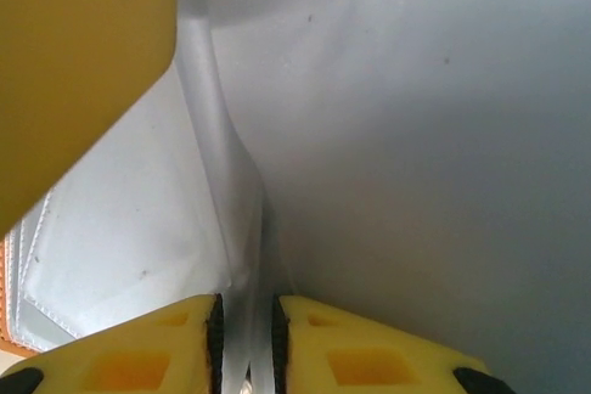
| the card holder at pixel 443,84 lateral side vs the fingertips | Right |
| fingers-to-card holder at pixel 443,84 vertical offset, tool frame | 47 mm up |
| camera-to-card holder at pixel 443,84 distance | 75 mm |
